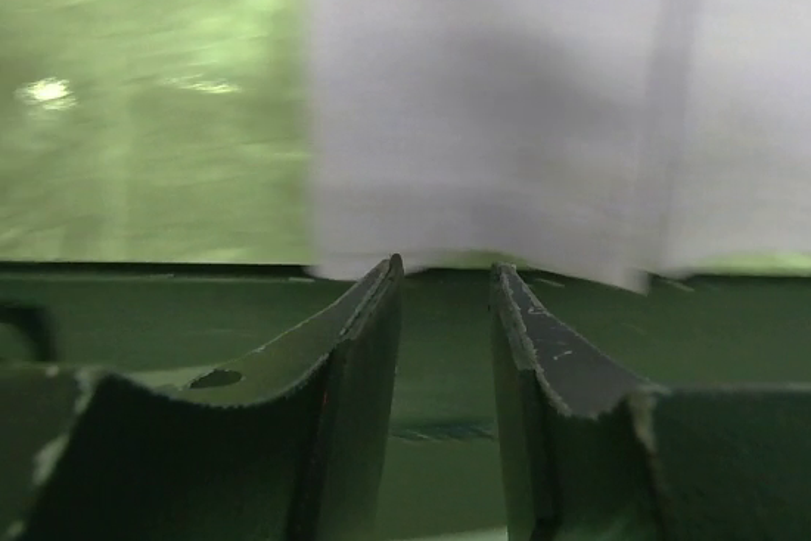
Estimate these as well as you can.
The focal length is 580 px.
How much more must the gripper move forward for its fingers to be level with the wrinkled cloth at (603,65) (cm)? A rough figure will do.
7 cm
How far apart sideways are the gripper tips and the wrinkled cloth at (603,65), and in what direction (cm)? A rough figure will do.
right by 5 cm
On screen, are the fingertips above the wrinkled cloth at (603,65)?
no
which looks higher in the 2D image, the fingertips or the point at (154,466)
the fingertips
